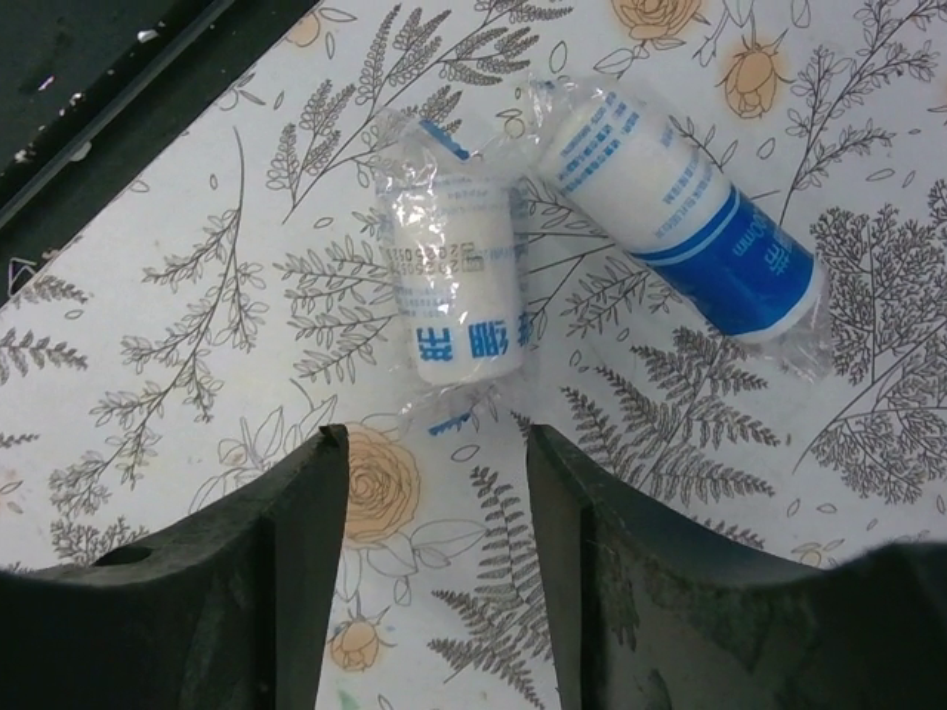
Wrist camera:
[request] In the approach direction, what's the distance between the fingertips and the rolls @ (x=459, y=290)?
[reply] 3.9 cm
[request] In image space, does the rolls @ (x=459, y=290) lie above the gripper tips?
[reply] yes
